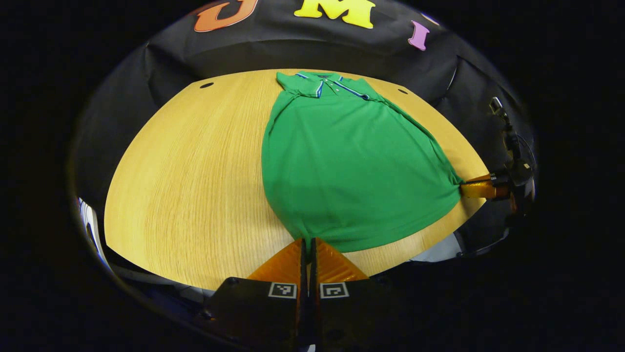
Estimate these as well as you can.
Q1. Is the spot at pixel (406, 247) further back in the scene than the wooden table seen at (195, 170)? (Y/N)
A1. N

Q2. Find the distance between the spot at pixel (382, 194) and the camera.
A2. about 6.7 in

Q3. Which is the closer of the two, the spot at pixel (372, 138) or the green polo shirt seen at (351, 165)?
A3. the green polo shirt seen at (351, 165)

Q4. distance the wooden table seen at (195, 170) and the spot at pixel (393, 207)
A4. about 10.0 in

